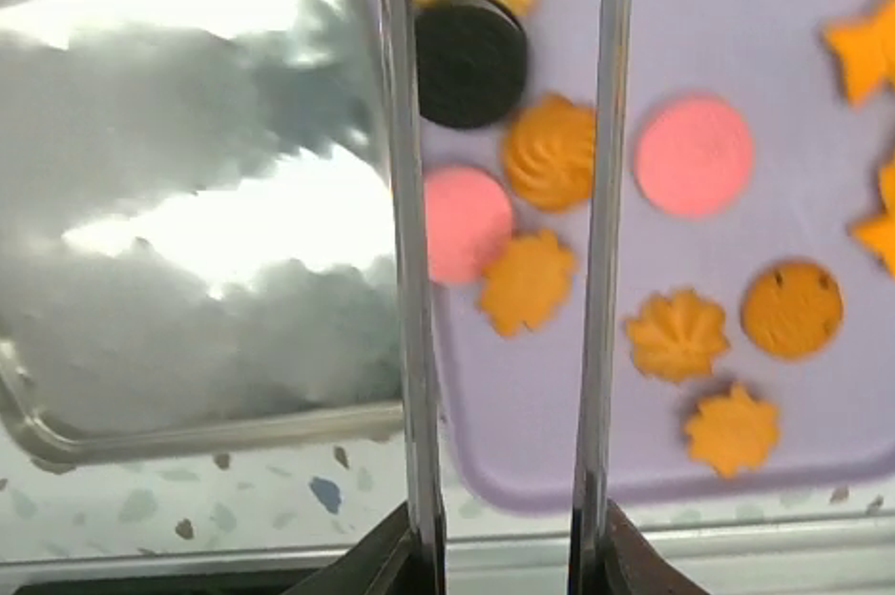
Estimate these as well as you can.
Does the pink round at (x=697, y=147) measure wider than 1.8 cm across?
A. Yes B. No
A.

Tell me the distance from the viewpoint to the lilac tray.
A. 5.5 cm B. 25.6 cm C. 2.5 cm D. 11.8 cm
B.

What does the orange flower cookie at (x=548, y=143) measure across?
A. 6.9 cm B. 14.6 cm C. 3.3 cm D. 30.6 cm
C.

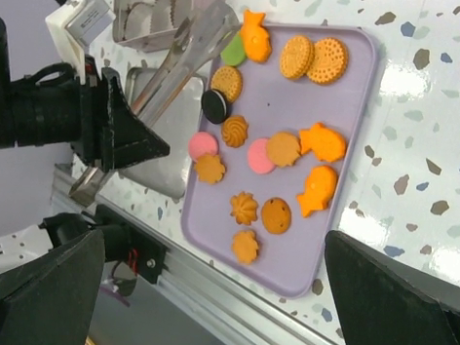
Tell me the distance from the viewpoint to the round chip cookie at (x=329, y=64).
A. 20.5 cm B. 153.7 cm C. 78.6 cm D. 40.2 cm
D.

